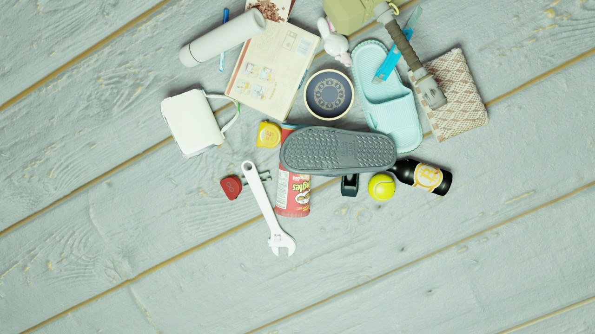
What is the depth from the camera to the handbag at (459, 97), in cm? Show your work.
Edges: (433, 59), (464, 132)
Real size parallel to the image plane ~ 17.8 cm
Size in the image = sqrt((464 - 433)**2 + (132 - 59)**2) = 79 px
Focal length ~ 430 px
Distance = focal length * real size / size in the image = 430 * 17.8 / 79 = 96.9 cm
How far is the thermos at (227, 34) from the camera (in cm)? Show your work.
Edges: (181, 61), (263, 17)
Real size parallel to the image plane ~ 21.0 cm
Size in the image = sqrt((263 - 181)**2 + (61 - 17)**2) = 93 px
Distance = focal length * real size / size in the image = 430 * 21.0 / 93 = 97.1 cm
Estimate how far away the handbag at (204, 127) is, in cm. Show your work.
Edges: (171, 134), (239, 103)
Real size parallel to the image plane ~ 17.9 cm
Size in the image = sqrt((239 - 171)**2 + (134 - 103)**2) = 75 px
Distance = focal length * real size / size in the image = 430 * 17.9 / 75 = 102.6 cm
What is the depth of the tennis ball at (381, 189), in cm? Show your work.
Edges: (381, 173), (381, 201)
Real size parallel to the image plane ~ 6.6 cm
Size in the image = 201 - 173 = 28 px
Distance = focal length * real size / size in the image = 430 * 6.6 / 28 = 101.4 cm
